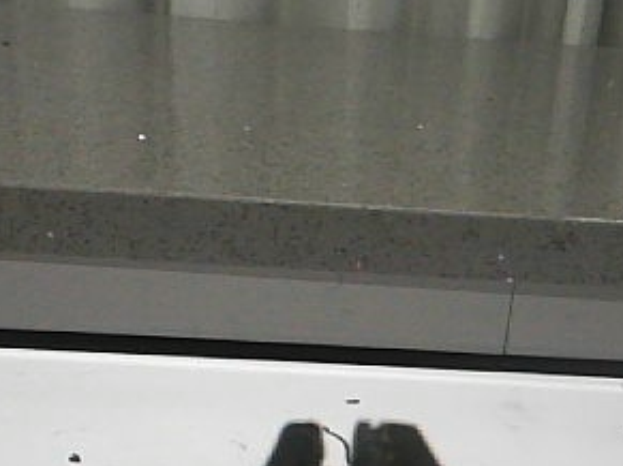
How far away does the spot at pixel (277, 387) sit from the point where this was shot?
Somewhere near 56.3 centimetres.
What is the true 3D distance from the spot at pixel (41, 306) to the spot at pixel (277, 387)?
It comes to 14.2 centimetres.
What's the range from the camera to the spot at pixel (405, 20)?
It's 117.1 centimetres away.
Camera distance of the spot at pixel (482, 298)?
The depth is 58.9 centimetres.
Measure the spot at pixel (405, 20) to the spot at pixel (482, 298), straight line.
Somewhere around 64.3 centimetres.
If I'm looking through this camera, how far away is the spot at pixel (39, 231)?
I'd estimate 57.5 centimetres.
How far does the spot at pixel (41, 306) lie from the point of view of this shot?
It's roughly 59.5 centimetres from the lens.
